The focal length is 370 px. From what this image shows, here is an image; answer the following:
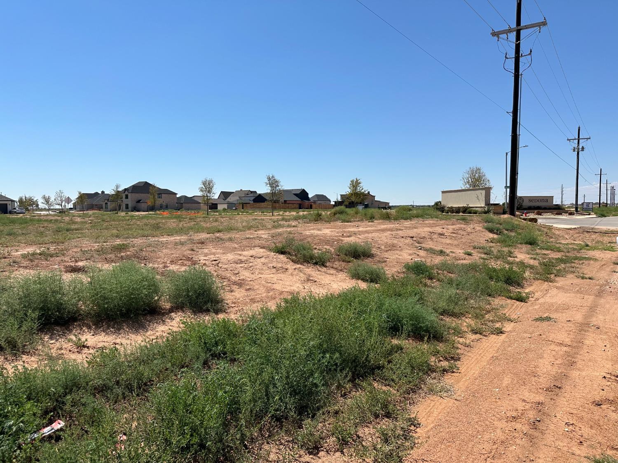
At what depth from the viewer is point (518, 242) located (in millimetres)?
20984

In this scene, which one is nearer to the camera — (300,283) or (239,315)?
(239,315)

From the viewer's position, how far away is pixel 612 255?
683 inches

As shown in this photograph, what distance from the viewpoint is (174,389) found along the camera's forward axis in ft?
11.6

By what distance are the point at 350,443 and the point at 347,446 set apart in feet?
0.17

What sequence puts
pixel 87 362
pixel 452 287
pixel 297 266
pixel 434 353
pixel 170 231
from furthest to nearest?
pixel 170 231
pixel 297 266
pixel 452 287
pixel 434 353
pixel 87 362

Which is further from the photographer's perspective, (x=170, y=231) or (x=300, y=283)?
(x=170, y=231)

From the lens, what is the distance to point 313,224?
1106 inches

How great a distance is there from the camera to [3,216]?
144 ft

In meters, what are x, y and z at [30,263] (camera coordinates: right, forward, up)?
(-7.67, 10.15, -0.87)

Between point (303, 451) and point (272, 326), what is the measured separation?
2475mm

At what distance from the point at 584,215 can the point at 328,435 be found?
66865mm

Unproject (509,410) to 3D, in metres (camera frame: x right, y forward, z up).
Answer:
(2.34, 4.31, -2.10)

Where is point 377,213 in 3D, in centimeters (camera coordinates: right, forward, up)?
(678, 3638, 175)

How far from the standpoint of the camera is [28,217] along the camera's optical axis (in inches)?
1774

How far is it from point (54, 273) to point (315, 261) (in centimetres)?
741

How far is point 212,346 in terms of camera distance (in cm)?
550

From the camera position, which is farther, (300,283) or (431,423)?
(300,283)

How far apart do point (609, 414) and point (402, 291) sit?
15.7ft

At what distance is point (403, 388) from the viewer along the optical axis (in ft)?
15.7

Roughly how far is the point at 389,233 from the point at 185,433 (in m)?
17.9

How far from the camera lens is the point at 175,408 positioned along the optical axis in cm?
340

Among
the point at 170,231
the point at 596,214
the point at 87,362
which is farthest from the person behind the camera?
the point at 596,214
